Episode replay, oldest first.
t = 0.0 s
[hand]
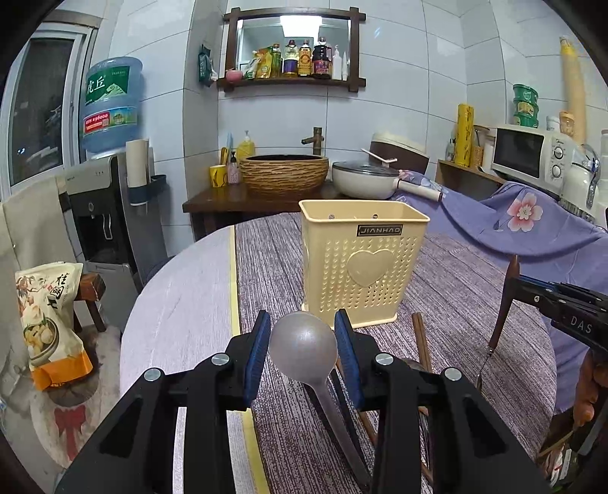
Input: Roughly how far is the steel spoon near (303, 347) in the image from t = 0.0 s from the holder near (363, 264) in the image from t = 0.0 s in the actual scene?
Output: 15.1 cm.
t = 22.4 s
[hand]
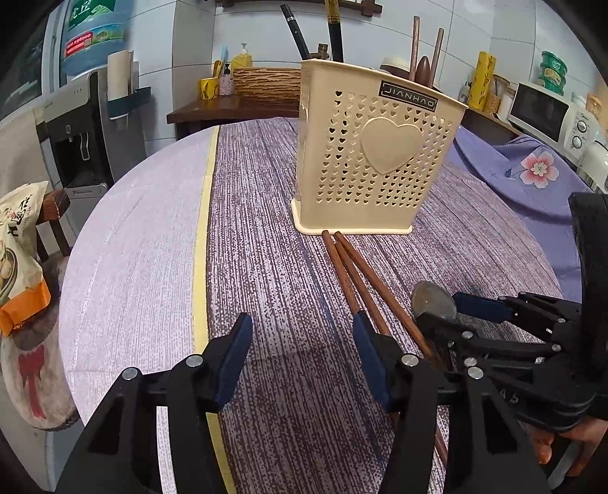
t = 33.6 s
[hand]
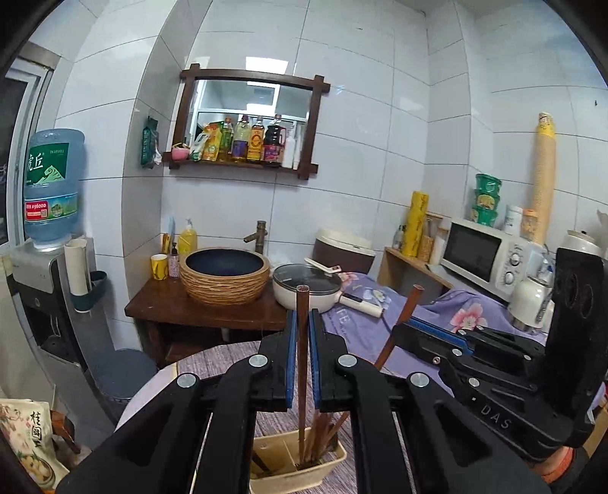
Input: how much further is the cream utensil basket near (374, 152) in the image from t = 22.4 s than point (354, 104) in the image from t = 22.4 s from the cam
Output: 3.0 cm.
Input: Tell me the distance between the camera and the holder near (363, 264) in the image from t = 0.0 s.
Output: 24.5 cm.
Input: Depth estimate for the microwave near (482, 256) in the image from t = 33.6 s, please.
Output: 75.4 cm.
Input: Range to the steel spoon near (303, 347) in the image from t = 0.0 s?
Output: 11.3 cm.
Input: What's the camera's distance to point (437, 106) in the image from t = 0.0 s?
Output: 98.5 cm.
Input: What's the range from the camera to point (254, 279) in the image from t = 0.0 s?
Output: 38.6 cm.
